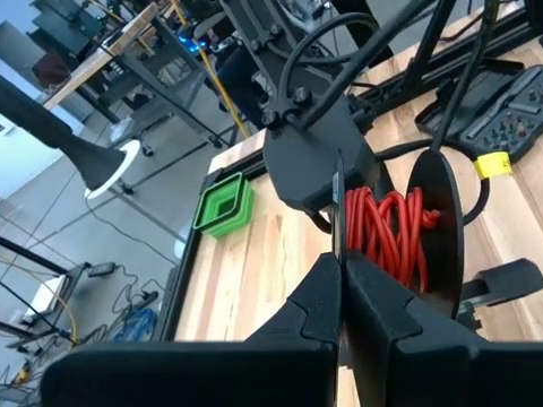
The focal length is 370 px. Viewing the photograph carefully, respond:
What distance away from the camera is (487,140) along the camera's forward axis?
472 mm

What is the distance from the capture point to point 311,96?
23.5cm

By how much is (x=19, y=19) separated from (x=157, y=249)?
337.5 cm

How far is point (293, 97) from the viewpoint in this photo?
0.24 m

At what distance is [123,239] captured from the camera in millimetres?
3307

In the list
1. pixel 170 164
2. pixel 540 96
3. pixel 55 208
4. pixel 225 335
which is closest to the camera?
pixel 540 96

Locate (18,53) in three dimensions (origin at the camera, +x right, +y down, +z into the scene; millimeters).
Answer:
(-2597, -1550, 4054)

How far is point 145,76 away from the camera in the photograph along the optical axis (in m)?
2.87

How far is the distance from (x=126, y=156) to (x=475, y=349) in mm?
2253

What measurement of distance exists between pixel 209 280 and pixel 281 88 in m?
0.54

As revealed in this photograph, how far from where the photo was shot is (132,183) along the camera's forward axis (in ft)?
13.40

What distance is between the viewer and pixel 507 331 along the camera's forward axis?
1.109ft

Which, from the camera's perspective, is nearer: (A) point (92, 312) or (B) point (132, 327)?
(B) point (132, 327)

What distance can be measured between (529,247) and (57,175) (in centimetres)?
598.4

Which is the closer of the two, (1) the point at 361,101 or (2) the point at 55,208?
(1) the point at 361,101

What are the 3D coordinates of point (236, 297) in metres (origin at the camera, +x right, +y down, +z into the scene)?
(-0.057, 0.161, 0.632)

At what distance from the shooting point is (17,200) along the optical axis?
18.378 feet

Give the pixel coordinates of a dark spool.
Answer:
[439,251]
